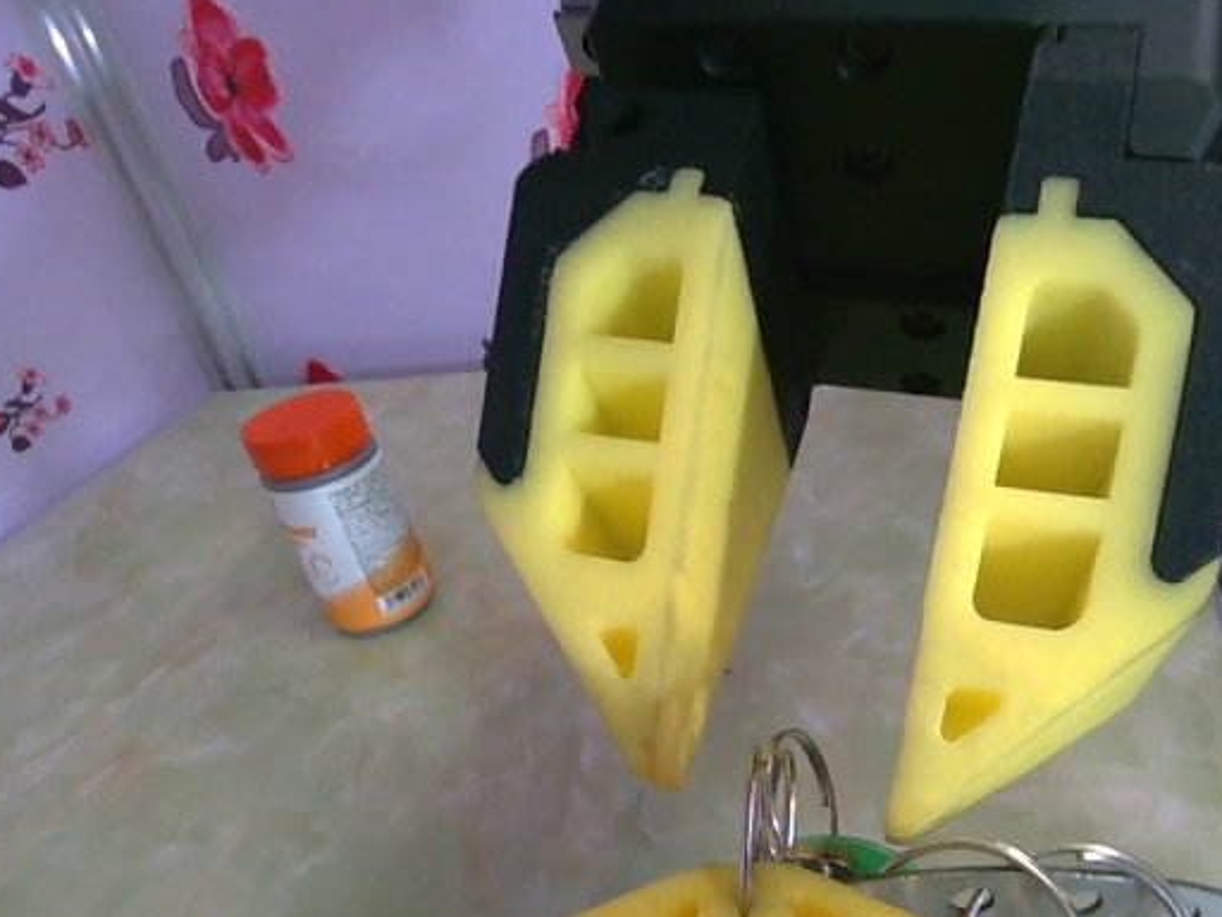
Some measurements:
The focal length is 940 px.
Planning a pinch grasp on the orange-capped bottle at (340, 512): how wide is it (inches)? 1.9 in
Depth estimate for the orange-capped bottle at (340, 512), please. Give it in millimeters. 416 mm
